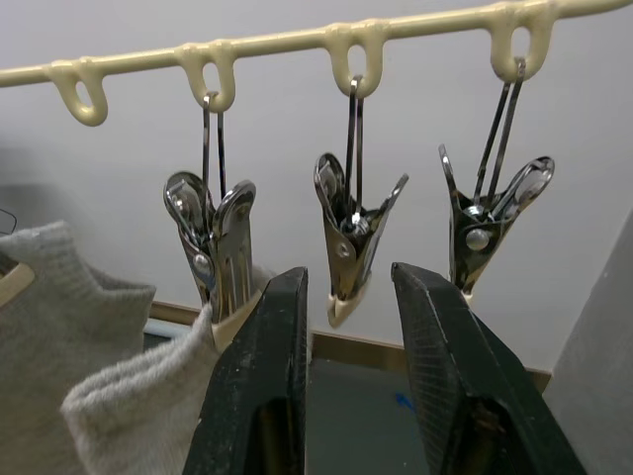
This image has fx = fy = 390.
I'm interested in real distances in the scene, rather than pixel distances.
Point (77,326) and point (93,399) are 71 millimetres apart.
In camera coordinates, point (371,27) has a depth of 132 millimetres.
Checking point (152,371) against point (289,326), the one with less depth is point (289,326).
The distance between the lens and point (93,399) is 111 millimetres.
